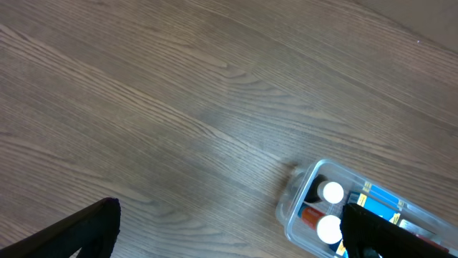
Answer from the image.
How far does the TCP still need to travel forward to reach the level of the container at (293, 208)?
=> About 0.172 metres, forward only.
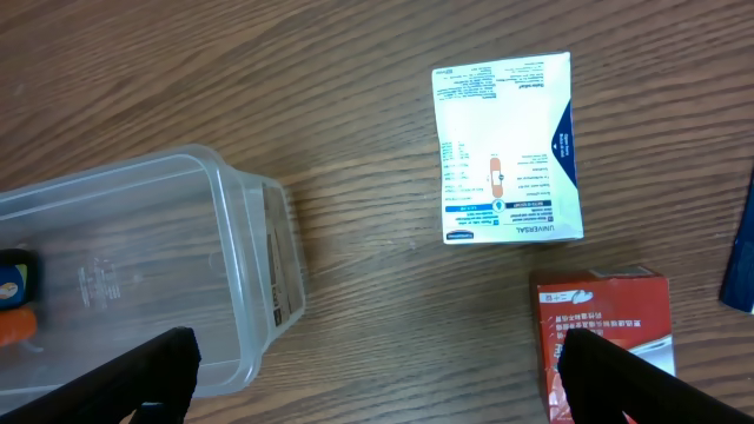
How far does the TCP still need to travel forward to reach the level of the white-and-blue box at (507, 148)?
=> About 0.150 metres, forward only.
